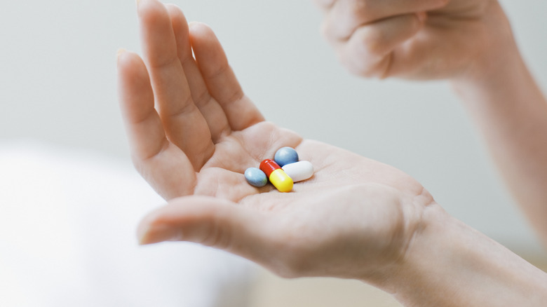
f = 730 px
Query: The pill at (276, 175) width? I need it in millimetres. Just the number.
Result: 8
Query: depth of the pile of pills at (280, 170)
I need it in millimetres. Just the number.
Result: 324
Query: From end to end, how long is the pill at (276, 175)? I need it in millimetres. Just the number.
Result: 18
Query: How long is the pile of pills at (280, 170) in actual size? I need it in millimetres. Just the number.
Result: 31
